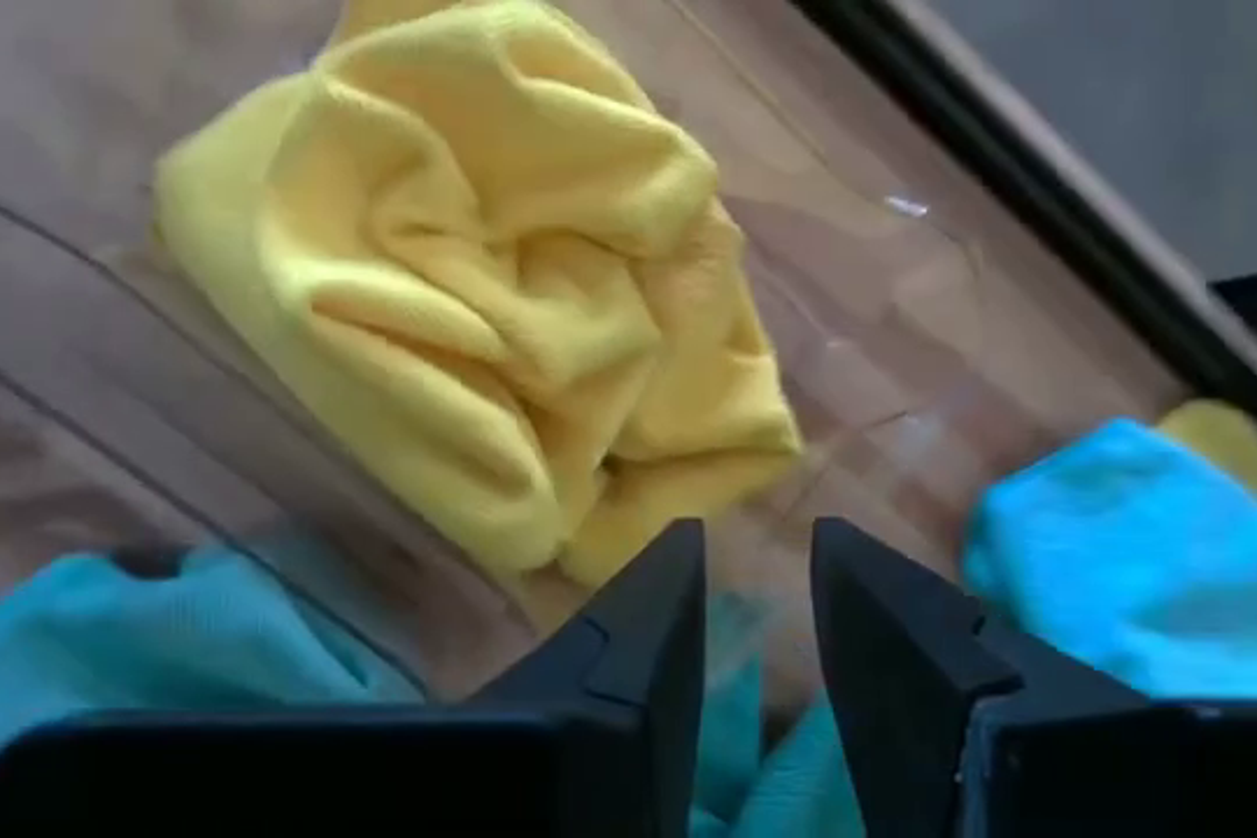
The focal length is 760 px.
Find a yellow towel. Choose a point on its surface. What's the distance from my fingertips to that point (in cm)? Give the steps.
Where the fingertips would meet: at (769, 551), depth ≈ 10.9 cm
Yellow towel: at (499, 303), depth ≈ 23.5 cm
Forward = object depth - fingertip depth = 23.5 - 10.9 = 12.6 cm
Right of the fingertips ≈ -7.2 cm
Down from the fingertips ≈ -5.6 cm
Total distance = √(forward² + right² + down²) = √(12.6² + (-7.2)² + (-5.6)²) = 15.6 cm
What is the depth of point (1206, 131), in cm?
144.0
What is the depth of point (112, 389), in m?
0.272
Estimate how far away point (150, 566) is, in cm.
27.4
